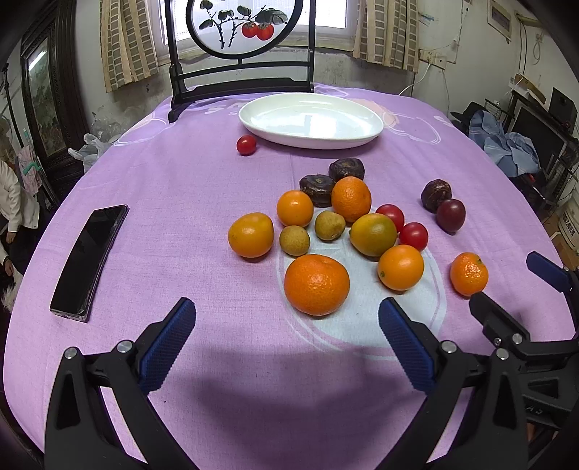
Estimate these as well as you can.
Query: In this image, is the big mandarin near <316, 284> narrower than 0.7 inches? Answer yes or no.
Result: No
